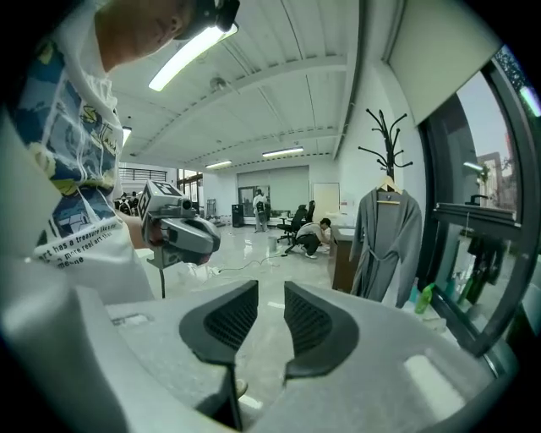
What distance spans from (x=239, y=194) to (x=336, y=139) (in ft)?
13.341

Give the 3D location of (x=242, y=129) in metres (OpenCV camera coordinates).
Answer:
(-0.714, -2.067, 2.661)

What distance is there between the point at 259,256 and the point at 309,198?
295.7cm

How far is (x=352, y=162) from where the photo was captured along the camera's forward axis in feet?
7.408

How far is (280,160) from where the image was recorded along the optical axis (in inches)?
185.94

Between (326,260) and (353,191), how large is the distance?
1.442 m

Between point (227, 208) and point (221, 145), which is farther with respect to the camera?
point (227, 208)

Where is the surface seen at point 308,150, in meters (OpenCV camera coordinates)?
(1.261, -2.269, 3.987)

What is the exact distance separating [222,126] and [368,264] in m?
3.379

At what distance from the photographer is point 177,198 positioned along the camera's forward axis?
203mm

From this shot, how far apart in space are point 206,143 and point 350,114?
11.692 feet

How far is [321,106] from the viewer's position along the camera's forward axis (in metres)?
1.884

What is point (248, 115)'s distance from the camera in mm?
2141

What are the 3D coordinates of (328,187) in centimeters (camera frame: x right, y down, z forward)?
(197.6, -102.0, 420.4)

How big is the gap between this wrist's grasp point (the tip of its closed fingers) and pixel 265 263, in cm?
225.3

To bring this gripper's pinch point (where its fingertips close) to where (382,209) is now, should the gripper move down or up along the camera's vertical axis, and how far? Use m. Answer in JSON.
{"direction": "up", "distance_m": 0.094}

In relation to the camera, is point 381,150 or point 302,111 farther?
point 302,111

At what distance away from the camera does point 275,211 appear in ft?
16.434

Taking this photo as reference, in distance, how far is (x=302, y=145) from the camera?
11.720 ft

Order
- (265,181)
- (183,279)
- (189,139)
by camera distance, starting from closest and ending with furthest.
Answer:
(183,279)
(189,139)
(265,181)

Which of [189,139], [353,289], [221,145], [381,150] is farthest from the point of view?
[221,145]

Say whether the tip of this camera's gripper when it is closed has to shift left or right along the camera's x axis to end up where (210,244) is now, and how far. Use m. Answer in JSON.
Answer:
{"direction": "left", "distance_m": 0.075}

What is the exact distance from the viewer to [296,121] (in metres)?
2.420

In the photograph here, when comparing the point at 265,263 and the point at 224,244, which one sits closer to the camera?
the point at 265,263

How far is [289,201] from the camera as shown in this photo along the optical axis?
479.6cm

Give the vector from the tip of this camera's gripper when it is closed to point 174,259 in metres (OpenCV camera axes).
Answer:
(-0.161, 0.021, 0.076)

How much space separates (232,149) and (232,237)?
108.14 inches
